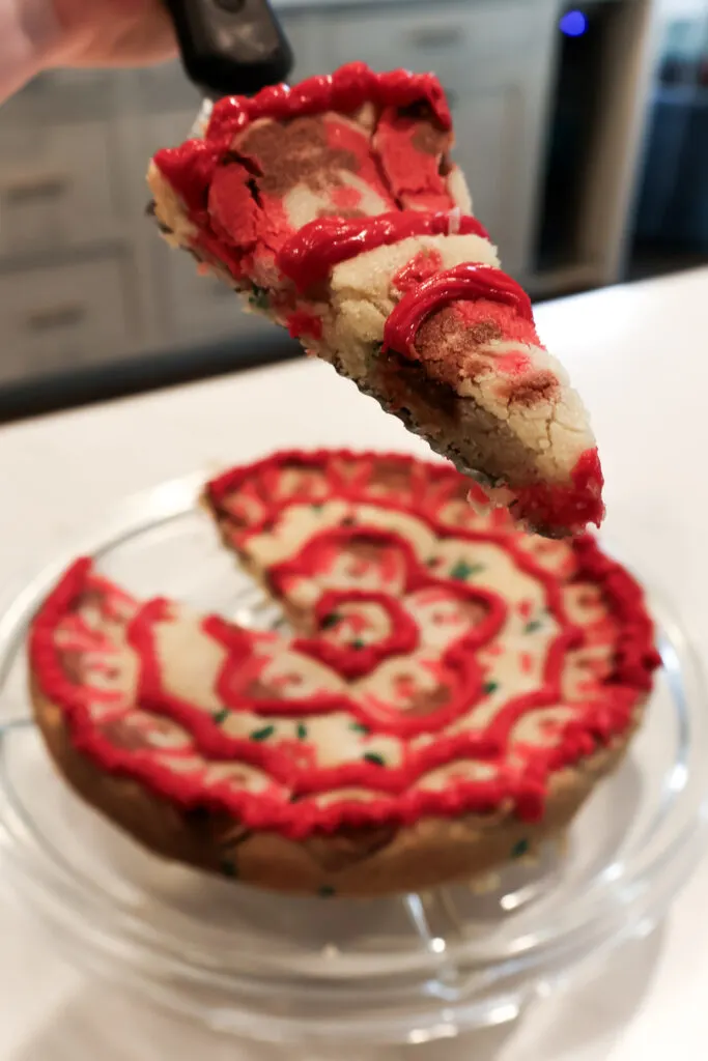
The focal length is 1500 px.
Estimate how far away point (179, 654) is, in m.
0.562
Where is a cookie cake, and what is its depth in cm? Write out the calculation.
Position in the image: (356, 689)
Endpoints: (37, 718), (653, 655)
Size in the image = √((653 - 37)² + (718 - 655)²) = 619 px
Actual size ≈ 22.5 cm
Distance from the camera = focal length × actual size / size in the image = 1500 × 22.5 / 619 = 54.5 cm
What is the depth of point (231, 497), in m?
0.643
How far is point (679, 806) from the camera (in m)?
0.522
